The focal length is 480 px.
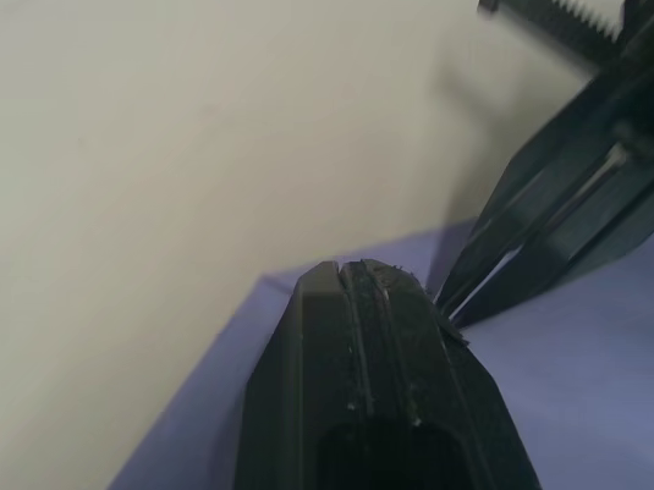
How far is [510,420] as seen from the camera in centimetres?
6.2

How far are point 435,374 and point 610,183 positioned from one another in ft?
0.23

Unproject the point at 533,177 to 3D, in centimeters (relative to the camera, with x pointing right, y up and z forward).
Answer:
(4.6, 1.5, 10.9)

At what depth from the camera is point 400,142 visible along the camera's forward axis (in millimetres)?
158

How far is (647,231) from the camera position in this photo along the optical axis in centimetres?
10.2

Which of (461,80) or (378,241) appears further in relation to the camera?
(461,80)

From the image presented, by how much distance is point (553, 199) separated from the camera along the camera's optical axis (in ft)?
0.35

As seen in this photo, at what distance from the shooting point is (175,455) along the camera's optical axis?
0.10m

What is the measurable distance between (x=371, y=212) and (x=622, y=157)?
6.3 centimetres

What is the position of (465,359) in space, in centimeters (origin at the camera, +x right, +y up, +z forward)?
(1.9, -1.6, 6.7)

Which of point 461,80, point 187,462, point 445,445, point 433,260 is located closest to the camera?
point 445,445

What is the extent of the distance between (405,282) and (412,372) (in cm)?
1.9

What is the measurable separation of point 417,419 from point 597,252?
67 mm

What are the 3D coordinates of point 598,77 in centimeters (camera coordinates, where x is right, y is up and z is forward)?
(6.4, 4.0, 11.4)

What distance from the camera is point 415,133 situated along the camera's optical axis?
16.0 cm

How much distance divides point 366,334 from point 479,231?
61mm

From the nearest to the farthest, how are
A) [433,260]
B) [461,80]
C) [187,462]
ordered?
1. [187,462]
2. [433,260]
3. [461,80]

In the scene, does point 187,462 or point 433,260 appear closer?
point 187,462

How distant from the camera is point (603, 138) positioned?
106 mm

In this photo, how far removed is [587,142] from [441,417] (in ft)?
0.26

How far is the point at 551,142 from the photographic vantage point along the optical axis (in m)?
0.11

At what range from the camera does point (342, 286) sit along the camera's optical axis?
0.247 feet

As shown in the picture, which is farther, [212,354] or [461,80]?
[461,80]
